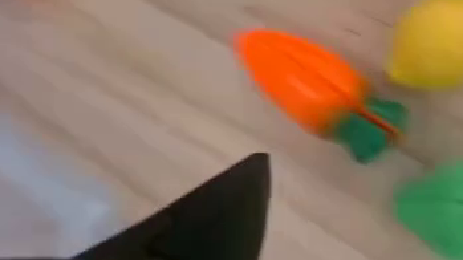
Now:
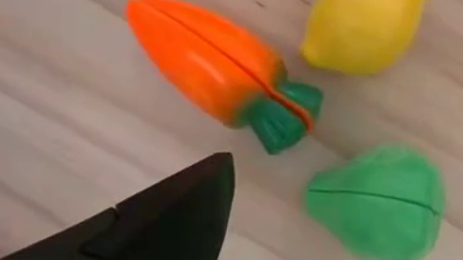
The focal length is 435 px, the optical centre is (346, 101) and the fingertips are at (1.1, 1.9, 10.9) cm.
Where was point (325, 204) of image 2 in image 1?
[412, 212]
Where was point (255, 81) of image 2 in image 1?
[345, 100]
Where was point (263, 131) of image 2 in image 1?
[353, 144]
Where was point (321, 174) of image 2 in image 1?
[406, 182]
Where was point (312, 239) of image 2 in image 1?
[400, 243]
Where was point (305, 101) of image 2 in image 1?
[389, 116]
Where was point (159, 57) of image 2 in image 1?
[265, 83]
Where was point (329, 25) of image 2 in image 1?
[407, 47]
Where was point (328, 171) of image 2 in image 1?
[412, 180]
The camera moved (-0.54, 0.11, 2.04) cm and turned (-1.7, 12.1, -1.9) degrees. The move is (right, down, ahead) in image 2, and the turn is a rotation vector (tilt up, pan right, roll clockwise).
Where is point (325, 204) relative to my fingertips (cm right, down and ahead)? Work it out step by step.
In image 1: (412, 212)
Lens distortion: small
Corrected for the turn = (412, 212) rotated by (1.7, -12.1, 1.9) degrees = (316, 198)
Disparity in x = 316 - 325 = -9 px, too small to triangulate
Depth ≈ 18.2 cm
Right of the camera = (x - centre x) · depth / focal length = (325 - 346) · 18.2 / 435 = -0.9 cm
Down from the camera = (y - centre y) · depth / focal length = (204 - 101) · 18.2 / 435 = 4.3 cm
Offset = (right, down, depth) - fingertips = (-0.9, 4.3, 18.2) - (1.1, 1.9, 10.9) = (-2.0, 2.4, 7.3) cm
Would the fingertips close on that exact spot? no
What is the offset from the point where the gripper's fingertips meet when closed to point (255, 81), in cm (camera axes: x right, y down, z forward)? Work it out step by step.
In image 1: (345, 100)
Lens distortion: small
Corrected for the turn = (345, 100) rotated by (1.7, -12.1, 1.9) degrees = (252, 85)
Disparity in y = 85 - 81 = 4 px, too small to triangulate
Depth ≈ 17.5 cm
Right of the camera = (x - centre x) · depth / focal length = (255 - 346) · 17.5 / 435 = -3.7 cm
Down from the camera = (y - centre y) · depth / focal length = (81 - 101) · 17.5 / 435 = -0.8 cm
Offset = (right, down, depth) - fingertips = (-3.7, -0.8, 17.5) - (1.1, 1.9, 10.9) = (-4.8, -2.7, 6.6) cm
Would the fingertips close on that exact spot? no
